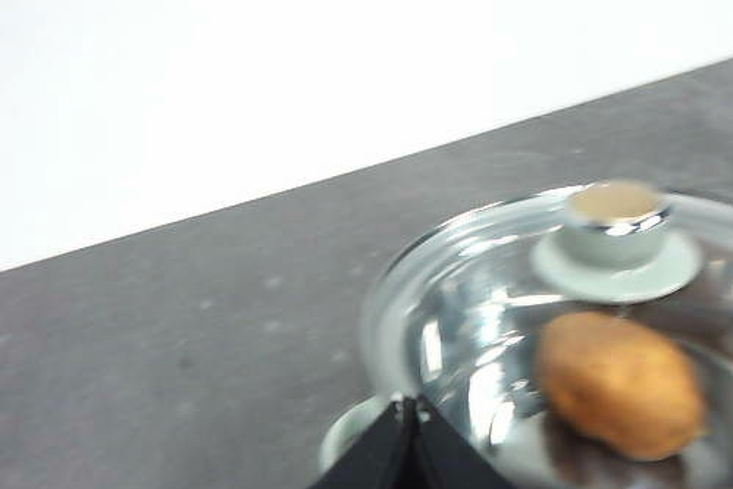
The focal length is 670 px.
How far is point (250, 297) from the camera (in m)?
0.613
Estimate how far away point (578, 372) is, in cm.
34.3
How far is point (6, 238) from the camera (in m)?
0.702
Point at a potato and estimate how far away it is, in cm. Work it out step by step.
Location: (616, 378)
Edge pixels: (541, 344), (704, 425)
Size in pixels = √((704 − 541)² + (425 − 344)²) = 182 px
True size ≈ 9.6 cm
Distance = focal length × true size ÷ size in pixels = 670 × 9.6 ÷ 182 = 35.3 cm
